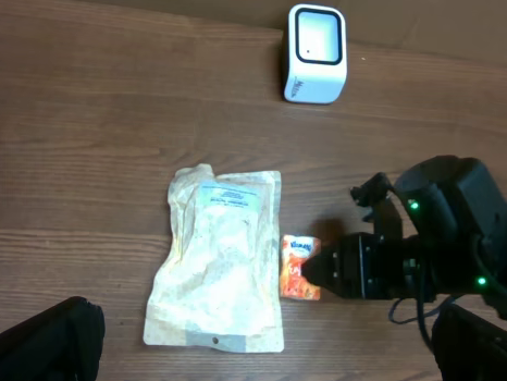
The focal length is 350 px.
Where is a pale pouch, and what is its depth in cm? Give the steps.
Pixel: (213, 303)
Endpoints: (213, 346), (228, 174)
Size in the image = √((228 - 213)² + (346 - 174)²) = 173 px
True size ≈ 21.4 cm
Depth = focal length × true size / size in the image = 350 × 21.4 / 173 = 43.3 cm
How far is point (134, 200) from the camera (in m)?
0.450
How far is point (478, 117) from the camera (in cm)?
63.1
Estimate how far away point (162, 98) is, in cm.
51.5
